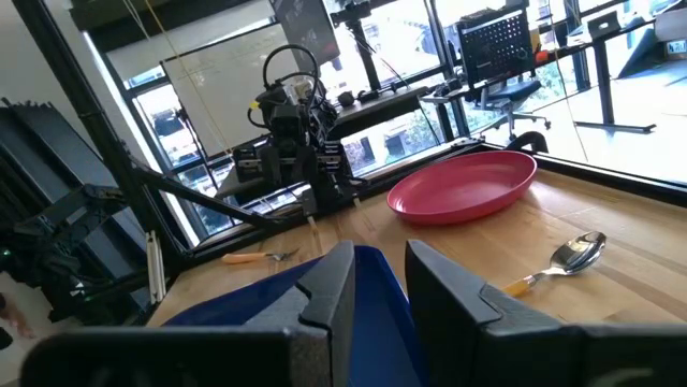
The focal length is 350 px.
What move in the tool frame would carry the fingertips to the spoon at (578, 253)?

Move 0.221 meters right, 0.124 meters down and 0.213 meters forward.

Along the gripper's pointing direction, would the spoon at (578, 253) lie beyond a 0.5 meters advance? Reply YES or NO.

NO

